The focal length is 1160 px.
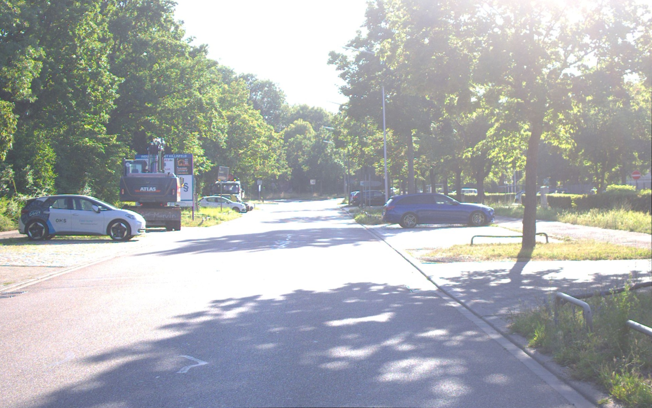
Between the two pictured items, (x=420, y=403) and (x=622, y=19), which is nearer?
(x=420, y=403)

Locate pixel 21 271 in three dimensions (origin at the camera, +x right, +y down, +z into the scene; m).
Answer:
(-6.40, 1.51, 24.61)

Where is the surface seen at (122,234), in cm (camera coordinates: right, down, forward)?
(-680, 116, 3930)

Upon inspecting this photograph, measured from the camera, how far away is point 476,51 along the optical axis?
24868 millimetres

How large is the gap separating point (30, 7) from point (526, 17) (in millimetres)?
31306

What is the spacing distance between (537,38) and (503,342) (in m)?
13.9

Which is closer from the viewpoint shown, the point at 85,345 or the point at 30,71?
the point at 85,345

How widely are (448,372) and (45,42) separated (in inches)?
1826

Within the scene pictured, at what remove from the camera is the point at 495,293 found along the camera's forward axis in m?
17.7

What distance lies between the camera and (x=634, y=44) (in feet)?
80.6

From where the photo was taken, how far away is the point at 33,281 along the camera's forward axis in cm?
2200

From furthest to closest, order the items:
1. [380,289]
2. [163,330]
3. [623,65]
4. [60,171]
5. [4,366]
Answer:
1. [60,171]
2. [623,65]
3. [380,289]
4. [163,330]
5. [4,366]

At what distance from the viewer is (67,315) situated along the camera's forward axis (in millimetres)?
15173

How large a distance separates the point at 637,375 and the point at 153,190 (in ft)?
141

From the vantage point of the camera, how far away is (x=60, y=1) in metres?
59.1

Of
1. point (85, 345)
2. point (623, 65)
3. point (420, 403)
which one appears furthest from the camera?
point (623, 65)

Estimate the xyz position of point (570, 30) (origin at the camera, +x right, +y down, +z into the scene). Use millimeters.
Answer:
(5197, -3548, 24528)

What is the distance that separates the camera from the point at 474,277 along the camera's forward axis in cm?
2111

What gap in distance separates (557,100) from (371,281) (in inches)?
276

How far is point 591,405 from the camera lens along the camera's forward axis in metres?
8.52

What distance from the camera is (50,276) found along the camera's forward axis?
23.1 metres

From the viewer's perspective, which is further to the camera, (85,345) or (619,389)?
(85,345)

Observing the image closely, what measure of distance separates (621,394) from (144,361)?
4.30 meters
